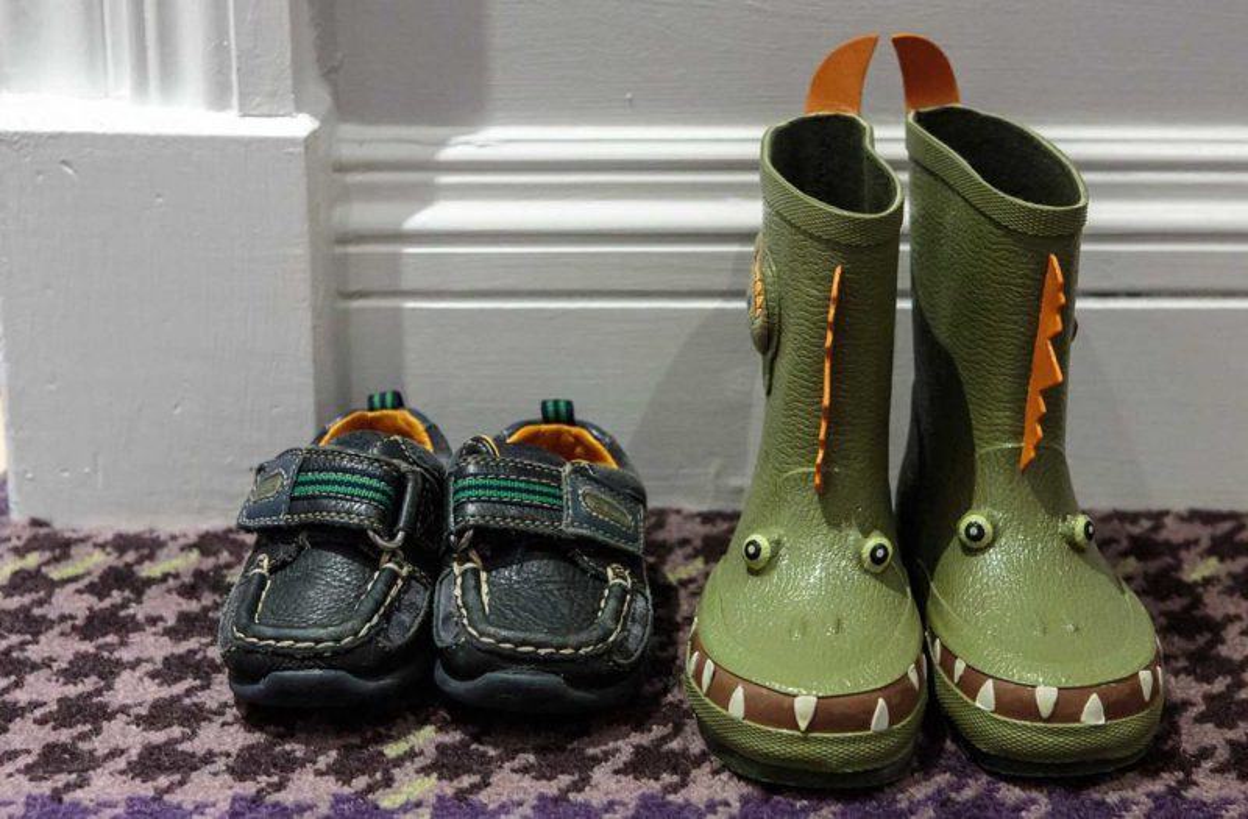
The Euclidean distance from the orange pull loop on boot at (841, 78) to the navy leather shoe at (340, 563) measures 233 mm.
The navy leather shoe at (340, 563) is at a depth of 657 mm.
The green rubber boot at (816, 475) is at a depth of 644 mm.
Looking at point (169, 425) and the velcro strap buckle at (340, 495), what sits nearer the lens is the velcro strap buckle at (340, 495).
